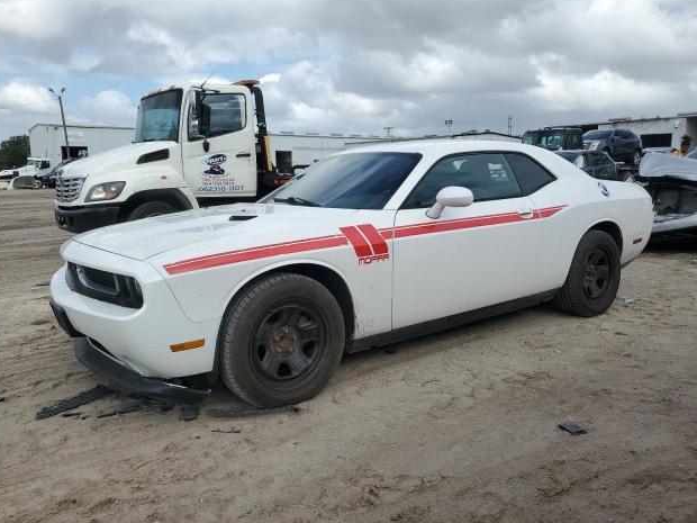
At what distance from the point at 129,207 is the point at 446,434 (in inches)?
246

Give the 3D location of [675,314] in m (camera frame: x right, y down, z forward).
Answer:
(2.99, 0.48, 5.50)

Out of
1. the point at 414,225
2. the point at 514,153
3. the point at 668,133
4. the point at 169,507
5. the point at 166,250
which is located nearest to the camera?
the point at 169,507

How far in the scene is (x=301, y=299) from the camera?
3.48 m

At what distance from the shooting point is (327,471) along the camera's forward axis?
292 cm

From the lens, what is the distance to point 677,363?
4.26m

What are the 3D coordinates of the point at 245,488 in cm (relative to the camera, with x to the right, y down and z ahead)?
(-48, 105, 277)

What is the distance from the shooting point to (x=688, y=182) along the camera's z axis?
8.64m

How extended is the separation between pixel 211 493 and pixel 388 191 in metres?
2.22

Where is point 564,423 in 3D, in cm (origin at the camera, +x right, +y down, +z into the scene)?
(122, 91, 337)

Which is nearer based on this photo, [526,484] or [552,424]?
[526,484]

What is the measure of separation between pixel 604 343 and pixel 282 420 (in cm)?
272

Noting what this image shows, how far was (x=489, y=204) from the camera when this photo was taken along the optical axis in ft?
14.5

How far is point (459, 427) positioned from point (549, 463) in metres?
0.53

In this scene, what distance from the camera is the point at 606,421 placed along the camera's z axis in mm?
3399

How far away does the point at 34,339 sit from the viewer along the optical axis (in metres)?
4.96

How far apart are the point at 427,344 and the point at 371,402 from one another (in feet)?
3.65

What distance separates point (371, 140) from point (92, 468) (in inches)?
1847

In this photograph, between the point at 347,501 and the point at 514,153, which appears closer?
the point at 347,501

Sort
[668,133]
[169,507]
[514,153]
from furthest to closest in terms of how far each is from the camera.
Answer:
[668,133]
[514,153]
[169,507]

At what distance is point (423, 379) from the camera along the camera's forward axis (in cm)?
400

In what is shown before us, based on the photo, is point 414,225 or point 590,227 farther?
point 590,227

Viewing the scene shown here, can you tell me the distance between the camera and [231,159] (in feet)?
29.0
